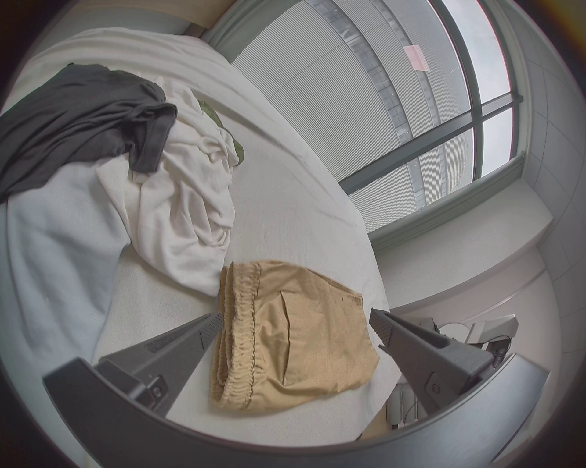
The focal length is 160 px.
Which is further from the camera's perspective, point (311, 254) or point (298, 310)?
point (311, 254)

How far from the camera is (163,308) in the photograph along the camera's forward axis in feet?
0.38

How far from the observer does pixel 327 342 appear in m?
0.26

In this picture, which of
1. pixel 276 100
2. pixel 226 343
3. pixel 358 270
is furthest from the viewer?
pixel 276 100

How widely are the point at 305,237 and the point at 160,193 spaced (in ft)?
1.02

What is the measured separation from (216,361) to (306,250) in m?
0.28

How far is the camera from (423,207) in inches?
56.68

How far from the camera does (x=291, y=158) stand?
554mm

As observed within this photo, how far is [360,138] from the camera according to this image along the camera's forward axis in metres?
1.09

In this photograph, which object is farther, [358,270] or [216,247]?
[358,270]

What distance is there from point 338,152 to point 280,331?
1.35 m

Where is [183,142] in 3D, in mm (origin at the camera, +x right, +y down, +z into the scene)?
(-119, -101, 137)

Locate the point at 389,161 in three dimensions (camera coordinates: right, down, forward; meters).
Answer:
(0.845, -0.628, 1.166)

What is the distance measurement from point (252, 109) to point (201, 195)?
0.51 meters

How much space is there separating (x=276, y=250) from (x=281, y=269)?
0.08 metres

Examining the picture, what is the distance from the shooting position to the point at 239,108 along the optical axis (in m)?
0.39

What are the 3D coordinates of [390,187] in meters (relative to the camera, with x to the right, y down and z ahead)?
(0.960, -0.460, 1.369)

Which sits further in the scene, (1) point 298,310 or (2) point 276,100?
(2) point 276,100

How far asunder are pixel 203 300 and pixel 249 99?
0.70 m

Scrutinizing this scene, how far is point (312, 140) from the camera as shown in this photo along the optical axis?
1.11 meters

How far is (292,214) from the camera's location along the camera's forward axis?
388 millimetres

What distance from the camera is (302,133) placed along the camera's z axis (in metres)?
1.07

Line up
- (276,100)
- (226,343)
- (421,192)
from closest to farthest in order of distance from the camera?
(226,343) → (276,100) → (421,192)
